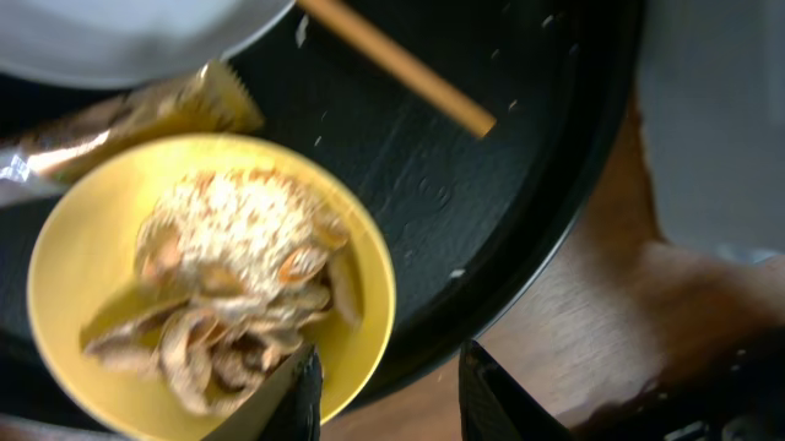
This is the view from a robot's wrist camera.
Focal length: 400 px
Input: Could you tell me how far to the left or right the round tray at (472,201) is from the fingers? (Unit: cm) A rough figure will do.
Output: right by 4
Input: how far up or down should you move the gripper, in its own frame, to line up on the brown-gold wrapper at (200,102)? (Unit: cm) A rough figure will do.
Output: up by 5
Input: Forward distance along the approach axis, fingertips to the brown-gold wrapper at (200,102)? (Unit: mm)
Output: 77
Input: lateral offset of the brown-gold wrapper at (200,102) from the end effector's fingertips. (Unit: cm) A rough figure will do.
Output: left by 7
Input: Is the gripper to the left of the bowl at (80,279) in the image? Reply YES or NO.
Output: NO
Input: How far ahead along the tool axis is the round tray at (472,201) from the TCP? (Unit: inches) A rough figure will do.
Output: 4
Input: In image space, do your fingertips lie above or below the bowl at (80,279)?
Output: below
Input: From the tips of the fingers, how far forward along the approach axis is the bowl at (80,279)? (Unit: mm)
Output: 50
